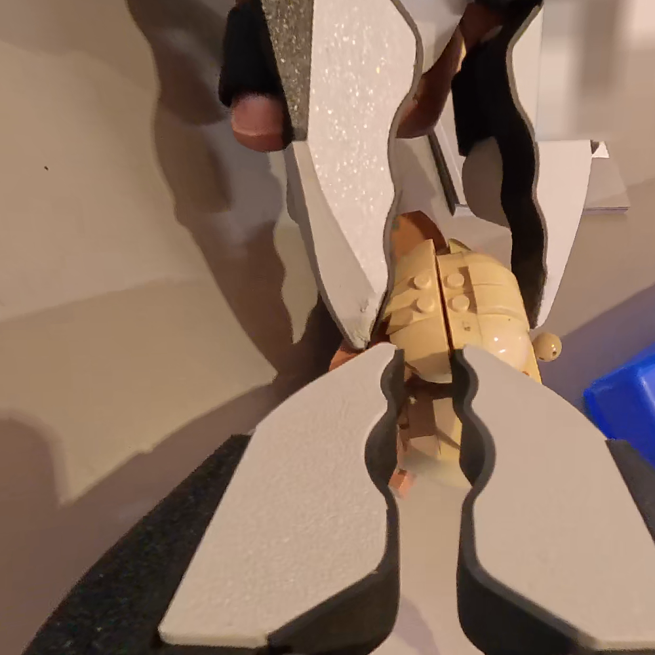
- the surface at [551, 507] z distance from camera (millimetres): 74
- farther of the surface at [585, 646] and the surface at [5, 383]: surface at [5, 383]
- the surface at [615, 338] z-depth (millimetres): 261
- estimated depth of the surface at [539, 398] (millimetres): 99
- camera distance difference the surface at [157, 344] vs the surface at [374, 516] (millimetres): 118
- Euclidean distance the surface at [539, 398] to the surface at [374, 516] (millimetres): 44
